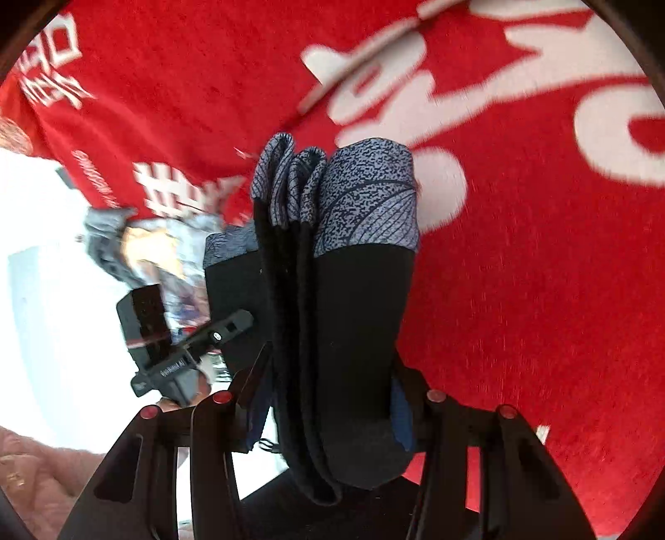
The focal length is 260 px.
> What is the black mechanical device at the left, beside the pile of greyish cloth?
Another gripper
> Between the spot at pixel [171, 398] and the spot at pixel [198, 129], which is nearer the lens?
The spot at pixel [171, 398].
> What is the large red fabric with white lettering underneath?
The red fabric lies under the folded black garment.
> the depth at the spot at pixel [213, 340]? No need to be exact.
0.23 metres.
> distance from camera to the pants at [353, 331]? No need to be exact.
0.10 metres.
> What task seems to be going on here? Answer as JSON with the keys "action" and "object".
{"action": "folding", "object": "black garment"}
